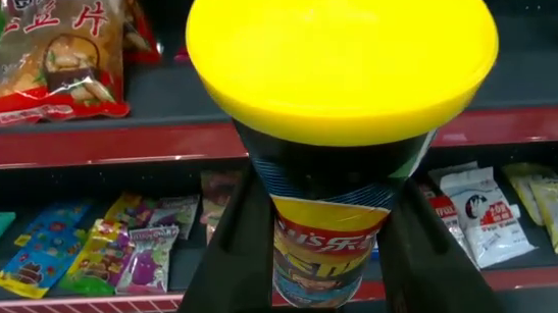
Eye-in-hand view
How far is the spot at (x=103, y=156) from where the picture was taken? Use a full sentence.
The camera's distance to the spot at (x=103, y=156) comes out to 40.2cm.
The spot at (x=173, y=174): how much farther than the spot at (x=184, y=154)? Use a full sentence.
Behind the spot at (x=184, y=154), at a greater camera distance, sits the spot at (x=173, y=174), by 45.4cm.
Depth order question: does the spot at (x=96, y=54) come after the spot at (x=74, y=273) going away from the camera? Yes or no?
No.
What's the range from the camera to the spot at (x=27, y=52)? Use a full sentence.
The depth at the spot at (x=27, y=52) is 42.2cm.
